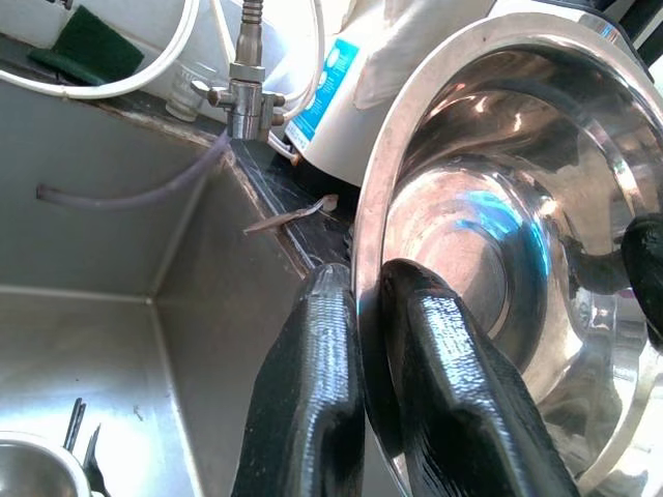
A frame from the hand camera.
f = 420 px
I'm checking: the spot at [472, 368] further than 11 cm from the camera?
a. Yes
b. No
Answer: b
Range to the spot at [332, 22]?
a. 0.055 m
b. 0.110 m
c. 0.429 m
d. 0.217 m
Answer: c
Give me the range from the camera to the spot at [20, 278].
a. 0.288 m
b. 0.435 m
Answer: b
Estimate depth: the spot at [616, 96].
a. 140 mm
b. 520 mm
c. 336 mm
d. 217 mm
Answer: a
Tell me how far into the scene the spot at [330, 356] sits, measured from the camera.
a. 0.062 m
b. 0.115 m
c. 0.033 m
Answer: a
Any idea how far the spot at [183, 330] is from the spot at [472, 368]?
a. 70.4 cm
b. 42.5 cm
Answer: b
